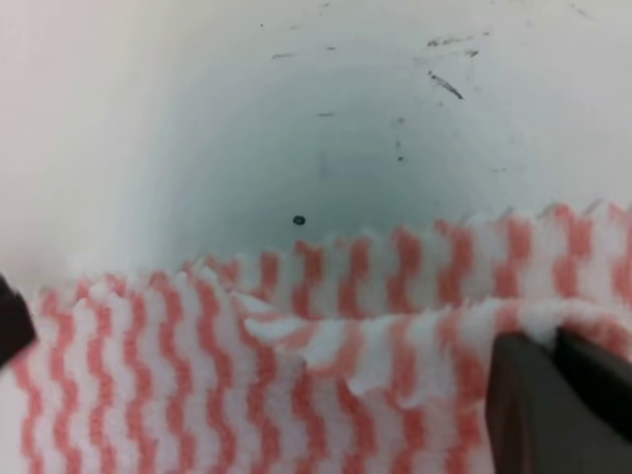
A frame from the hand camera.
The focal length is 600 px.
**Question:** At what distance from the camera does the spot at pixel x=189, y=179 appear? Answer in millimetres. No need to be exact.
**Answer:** approximately 204 mm

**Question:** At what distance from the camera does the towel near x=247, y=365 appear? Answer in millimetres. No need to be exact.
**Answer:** approximately 158 mm

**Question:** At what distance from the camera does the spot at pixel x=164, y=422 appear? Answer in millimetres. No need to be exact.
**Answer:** approximately 164 mm

